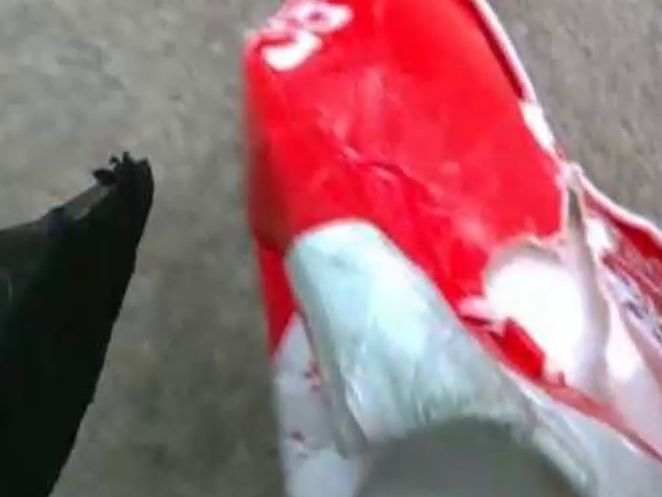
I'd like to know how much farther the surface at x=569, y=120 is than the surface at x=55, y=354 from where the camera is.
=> Estimated 6 cm.
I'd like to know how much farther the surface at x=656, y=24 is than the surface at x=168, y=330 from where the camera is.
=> Estimated 3 cm.
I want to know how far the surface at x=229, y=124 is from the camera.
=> Roughly 14 cm.
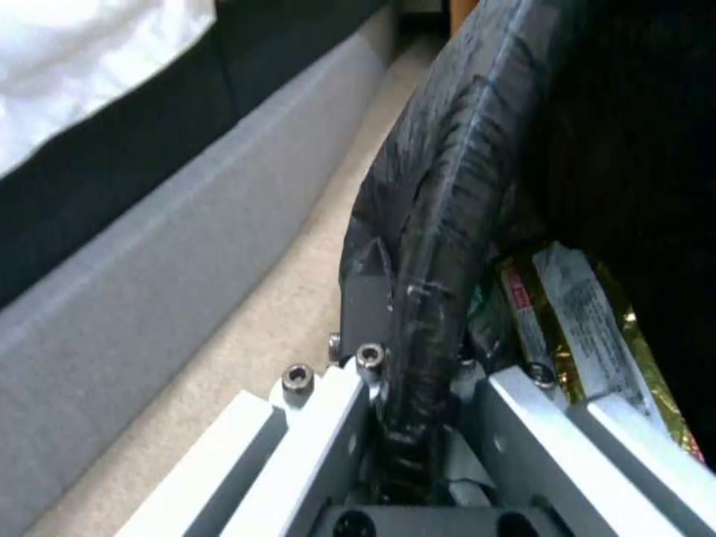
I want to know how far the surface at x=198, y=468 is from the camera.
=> Roughly 7 cm.
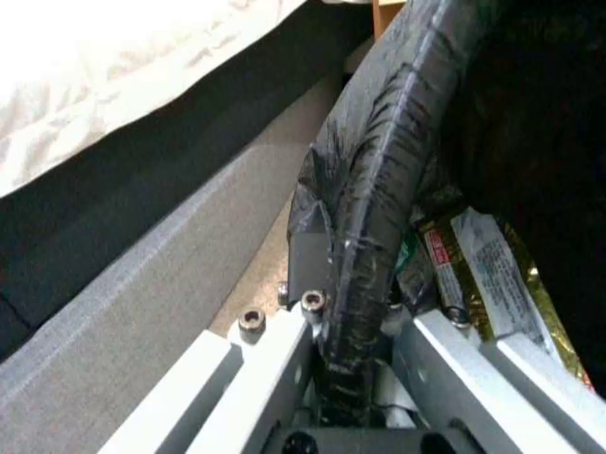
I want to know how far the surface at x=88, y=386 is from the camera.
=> Roughly 39 cm.
